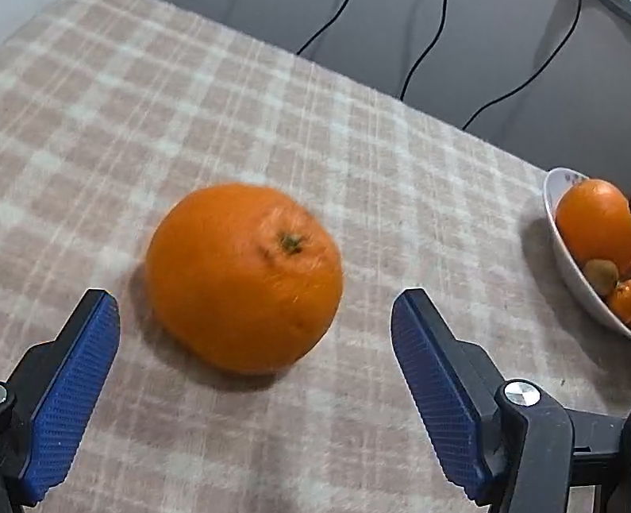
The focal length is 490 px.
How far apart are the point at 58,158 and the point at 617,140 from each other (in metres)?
0.714

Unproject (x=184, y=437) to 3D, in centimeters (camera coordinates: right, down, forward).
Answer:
(-4.4, 6.5, 16.0)

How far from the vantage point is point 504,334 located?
0.886 feet

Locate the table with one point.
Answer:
(28, 135)

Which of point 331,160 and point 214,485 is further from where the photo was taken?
point 331,160

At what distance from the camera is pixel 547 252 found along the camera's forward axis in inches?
13.65

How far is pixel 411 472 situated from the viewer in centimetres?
19.0

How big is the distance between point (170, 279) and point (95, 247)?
0.053 metres

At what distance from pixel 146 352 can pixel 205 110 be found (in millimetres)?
158

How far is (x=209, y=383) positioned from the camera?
0.177 m

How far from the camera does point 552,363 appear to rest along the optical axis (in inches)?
10.78

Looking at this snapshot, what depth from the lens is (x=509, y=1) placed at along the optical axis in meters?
0.477

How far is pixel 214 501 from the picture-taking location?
0.151 metres

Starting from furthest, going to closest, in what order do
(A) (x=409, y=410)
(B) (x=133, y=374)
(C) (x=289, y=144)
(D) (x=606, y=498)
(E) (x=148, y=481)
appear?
(C) (x=289, y=144) → (A) (x=409, y=410) → (B) (x=133, y=374) → (E) (x=148, y=481) → (D) (x=606, y=498)

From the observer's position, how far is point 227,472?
0.159 meters

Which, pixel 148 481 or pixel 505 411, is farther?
pixel 148 481

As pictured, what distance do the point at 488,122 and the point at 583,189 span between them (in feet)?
1.075

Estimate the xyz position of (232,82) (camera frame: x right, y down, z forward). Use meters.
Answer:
(-0.053, -0.113, 0.301)
